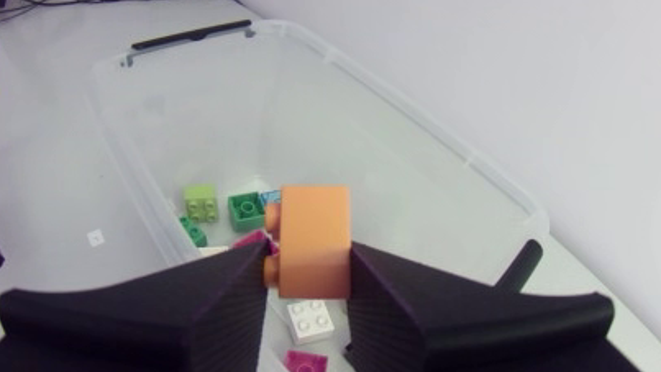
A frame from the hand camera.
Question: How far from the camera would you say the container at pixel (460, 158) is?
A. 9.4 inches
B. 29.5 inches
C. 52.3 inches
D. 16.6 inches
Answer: A. 9.4 inches

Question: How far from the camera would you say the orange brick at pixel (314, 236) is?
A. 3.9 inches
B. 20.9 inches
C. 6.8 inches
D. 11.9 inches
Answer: A. 3.9 inches

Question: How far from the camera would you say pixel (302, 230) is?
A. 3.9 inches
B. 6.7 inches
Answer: A. 3.9 inches

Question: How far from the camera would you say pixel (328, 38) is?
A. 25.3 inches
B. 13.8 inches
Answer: A. 25.3 inches

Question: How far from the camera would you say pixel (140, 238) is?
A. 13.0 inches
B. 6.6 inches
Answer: A. 13.0 inches

